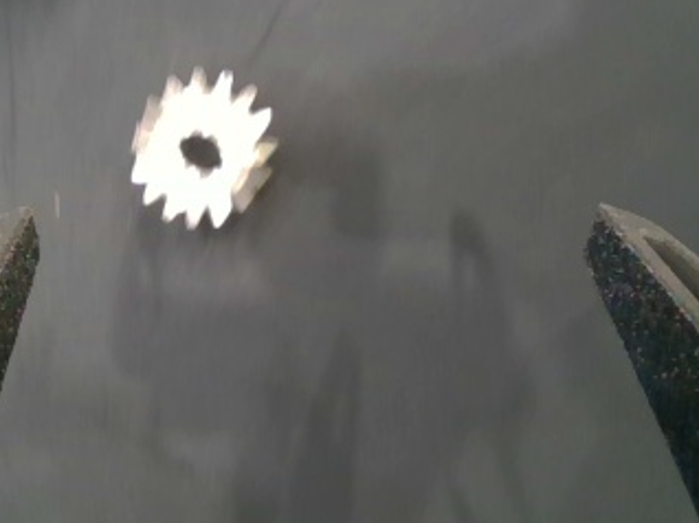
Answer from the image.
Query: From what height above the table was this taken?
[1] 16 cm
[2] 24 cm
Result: 2
